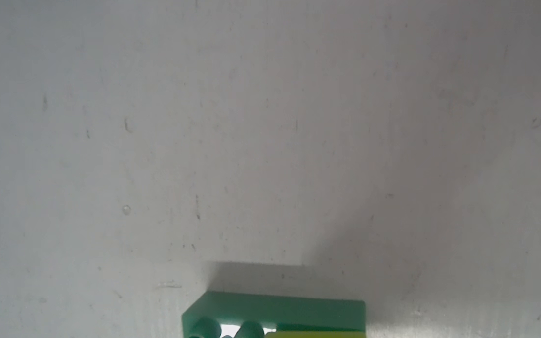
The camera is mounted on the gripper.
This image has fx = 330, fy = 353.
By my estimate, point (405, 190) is 107 millimeters from the camera.
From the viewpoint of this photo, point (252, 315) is 110 millimeters away.
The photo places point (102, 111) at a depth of 125 millimeters.
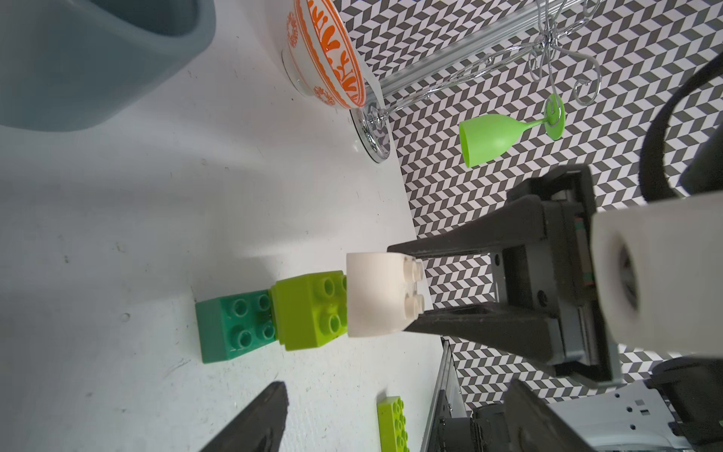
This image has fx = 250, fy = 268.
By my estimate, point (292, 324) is 145 millimeters from the camera.
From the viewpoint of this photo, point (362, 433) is 261 millimeters away.
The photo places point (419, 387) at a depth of 447 millimeters.
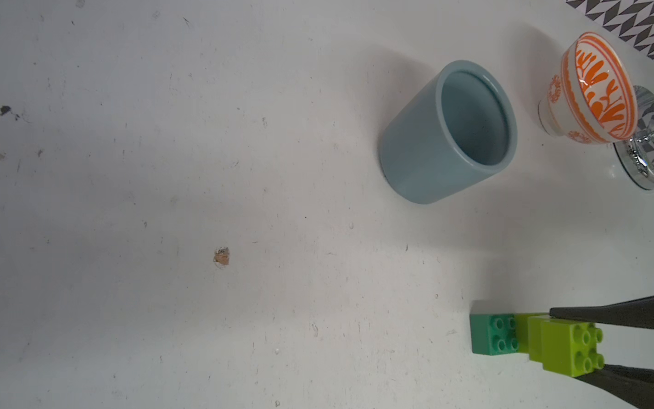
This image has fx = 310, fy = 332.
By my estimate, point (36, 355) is 148 millimeters from the camera.
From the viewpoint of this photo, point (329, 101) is 267 millimeters away.
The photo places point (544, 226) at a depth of 341 millimeters.
